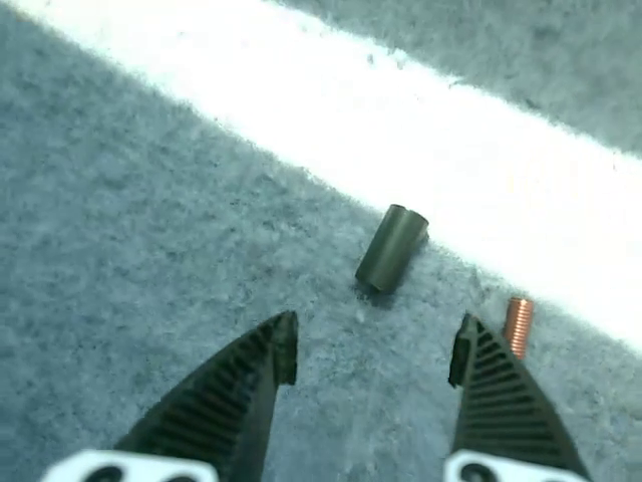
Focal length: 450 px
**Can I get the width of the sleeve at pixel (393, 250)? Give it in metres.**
0.017 m

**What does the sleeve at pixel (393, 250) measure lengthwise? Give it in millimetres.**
34 mm

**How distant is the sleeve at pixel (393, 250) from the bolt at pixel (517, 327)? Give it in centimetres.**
5.7 cm

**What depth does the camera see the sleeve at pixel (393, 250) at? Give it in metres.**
0.177 m

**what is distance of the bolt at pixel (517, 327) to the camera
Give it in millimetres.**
178 mm

